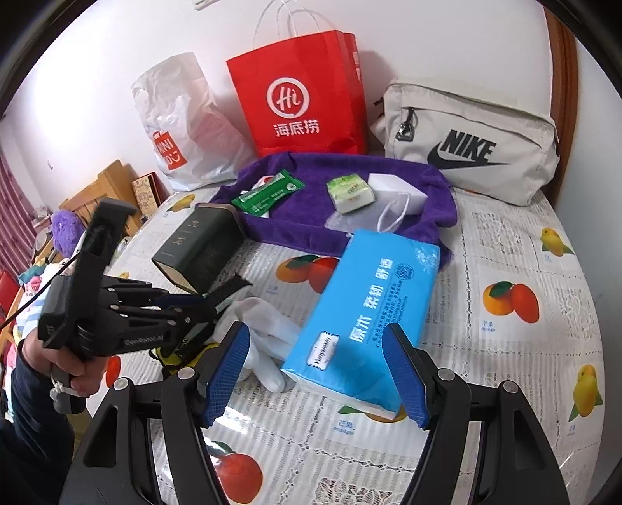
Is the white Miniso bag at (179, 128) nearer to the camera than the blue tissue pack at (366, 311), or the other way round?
That would be the blue tissue pack.
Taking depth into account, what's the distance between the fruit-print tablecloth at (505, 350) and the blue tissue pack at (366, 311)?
They're about 160 mm apart.
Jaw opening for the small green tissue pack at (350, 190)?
Something like 54 mm.
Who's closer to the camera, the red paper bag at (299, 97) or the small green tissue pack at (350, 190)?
The small green tissue pack is nearer the lens.
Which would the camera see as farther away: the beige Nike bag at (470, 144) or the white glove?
That would be the beige Nike bag.
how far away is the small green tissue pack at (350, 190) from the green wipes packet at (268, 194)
It's about 150 mm.
